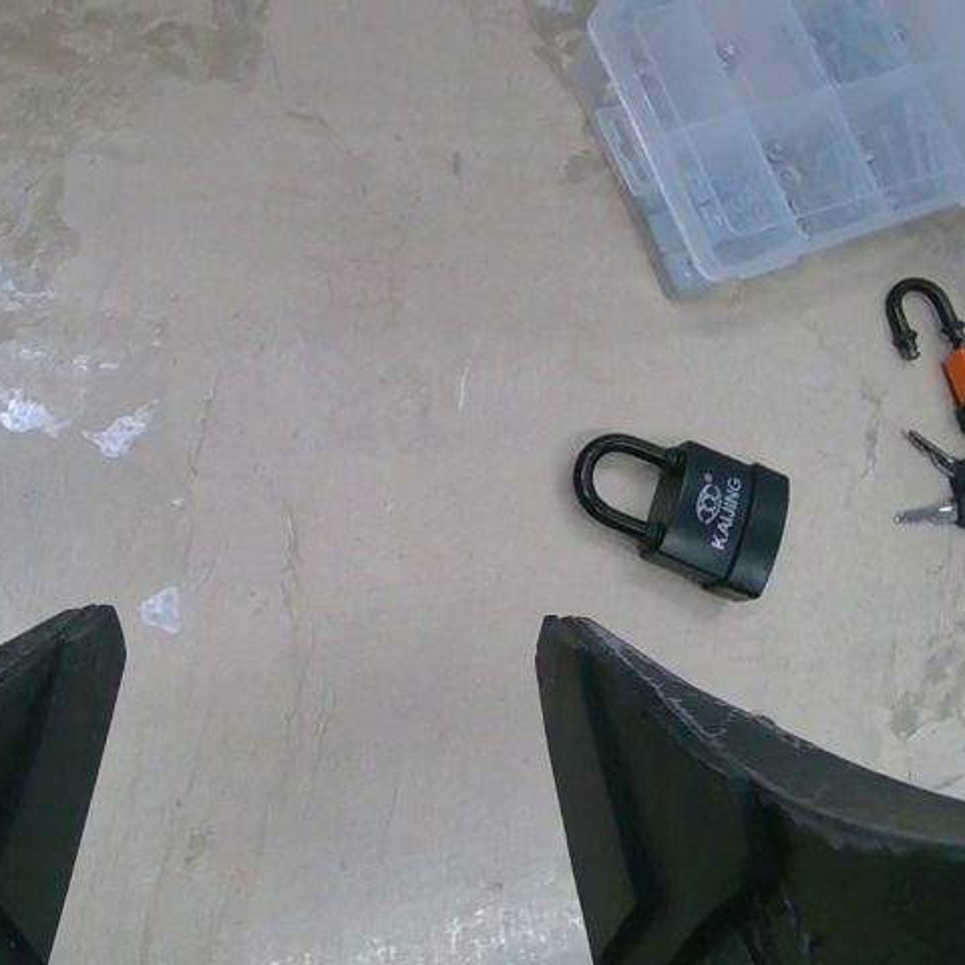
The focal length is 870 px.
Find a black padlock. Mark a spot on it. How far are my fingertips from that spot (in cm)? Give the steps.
Where the fingertips would meet: pixel (326, 632), depth ≈ 14.8 cm
Black padlock: pixel (712, 527), depth ≈ 35.1 cm
Forward = object depth − fingertip depth = 35.1 − 14.8 = 20.3 cm
Right of the fingertips ≈ 14.6 cm
Down from the fingertips ≈ -0.9 cm
Total distance = √(forward² + right² + down²) = √(20.3² + 14.6² + (-0.9)²) = 25.0 cm
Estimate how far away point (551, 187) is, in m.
0.397
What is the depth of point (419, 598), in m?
0.347
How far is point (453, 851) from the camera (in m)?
0.330
